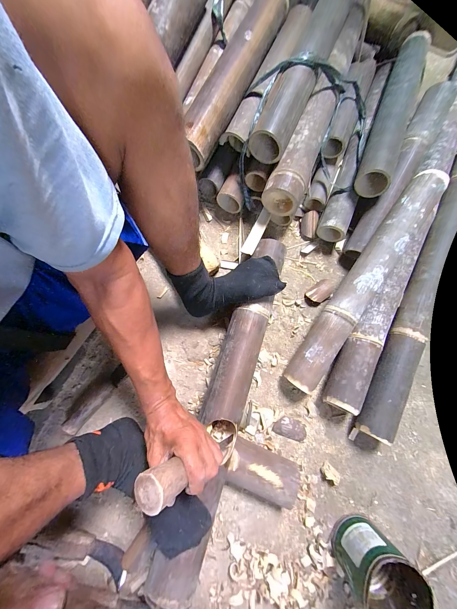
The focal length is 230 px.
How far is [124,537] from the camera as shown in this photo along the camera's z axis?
1.507 ft

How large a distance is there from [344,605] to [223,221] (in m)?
0.84

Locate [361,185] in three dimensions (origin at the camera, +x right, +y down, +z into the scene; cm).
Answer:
(30.2, -27.0, 52.3)

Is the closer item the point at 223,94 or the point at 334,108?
the point at 223,94

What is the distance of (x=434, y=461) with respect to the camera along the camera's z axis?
46.7 cm

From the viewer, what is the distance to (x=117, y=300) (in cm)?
30.6

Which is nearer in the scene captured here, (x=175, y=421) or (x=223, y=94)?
(x=175, y=421)

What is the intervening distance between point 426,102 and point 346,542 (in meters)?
0.92

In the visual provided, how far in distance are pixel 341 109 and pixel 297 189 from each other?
29.9cm

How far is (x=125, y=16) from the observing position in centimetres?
18.7

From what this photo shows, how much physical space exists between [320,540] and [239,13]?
120.8cm

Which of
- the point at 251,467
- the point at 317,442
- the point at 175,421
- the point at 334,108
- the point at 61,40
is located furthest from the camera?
the point at 334,108

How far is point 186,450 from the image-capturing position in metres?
0.31

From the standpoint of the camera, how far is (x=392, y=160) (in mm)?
477

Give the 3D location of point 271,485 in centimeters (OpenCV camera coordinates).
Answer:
(8.0, 33.6, 42.8)

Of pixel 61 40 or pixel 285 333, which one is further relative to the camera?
pixel 285 333

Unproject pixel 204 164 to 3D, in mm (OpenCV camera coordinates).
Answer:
(-53, -305, 503)

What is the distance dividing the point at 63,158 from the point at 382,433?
23.60 inches

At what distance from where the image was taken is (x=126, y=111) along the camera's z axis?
0.23m

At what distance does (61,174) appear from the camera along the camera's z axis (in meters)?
0.18

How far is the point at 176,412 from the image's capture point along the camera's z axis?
357 mm

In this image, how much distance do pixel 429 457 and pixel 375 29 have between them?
41.62 inches

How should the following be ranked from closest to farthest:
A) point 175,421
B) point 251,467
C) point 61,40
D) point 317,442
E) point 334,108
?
point 61,40 < point 175,421 < point 251,467 < point 317,442 < point 334,108
